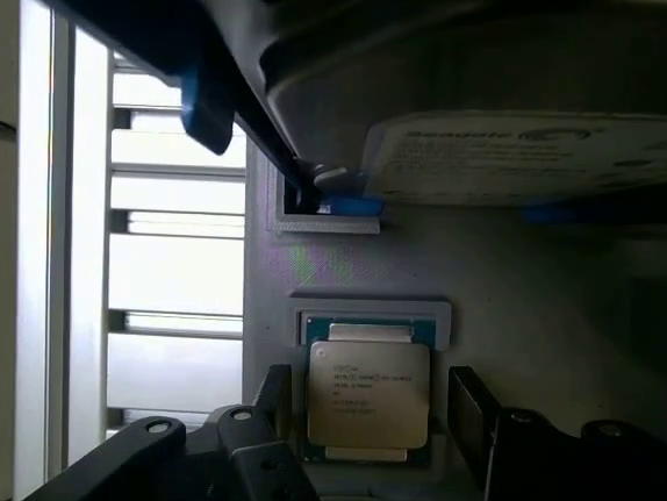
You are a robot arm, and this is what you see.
Estimate the camera's range to the grey holder at x=440, y=310. I need it in mm.
Answer:
155
what is distance between the grey holder at x=440, y=310 and the cpu at x=368, y=394
I need it in mm.
Answer:
37
camera to the spot at x=559, y=391 distance pls
I need it in mm.
Answer:
166
Quick one: depth of the cpu at x=368, y=394 in mm?
Answer:
153
So how far away from us is the spot at x=400, y=296 in this picture in mm?
Answer:
165
What's the distance between the spot at x=400, y=296 and the spot at x=559, y=391 in mm?
Answer:
68
